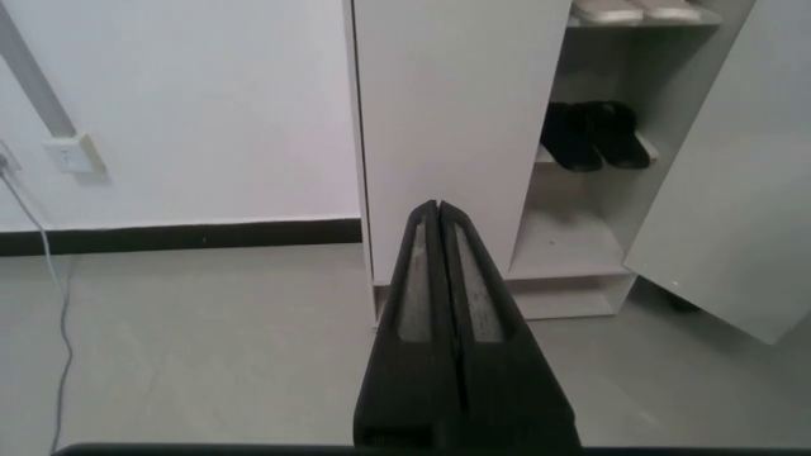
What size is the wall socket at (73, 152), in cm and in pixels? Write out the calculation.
Real span: about 7.5 cm
Edges: (70, 137), (77, 172)
Span in the image = sqrt((77 - 70)^2 + (172 - 137)^2) = 36 px
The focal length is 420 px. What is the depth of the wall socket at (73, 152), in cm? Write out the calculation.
Depth = focal length * real span / span in the image = 420 * 7.5 / 36 = 87.5 cm
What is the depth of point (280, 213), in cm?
98.3
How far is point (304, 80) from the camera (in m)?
0.786
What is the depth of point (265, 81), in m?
0.783
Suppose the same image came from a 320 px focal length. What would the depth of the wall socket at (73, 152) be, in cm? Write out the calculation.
Depth = focal length * real span / span in the image = 320 * 7.5 / 36 = 66.7 cm
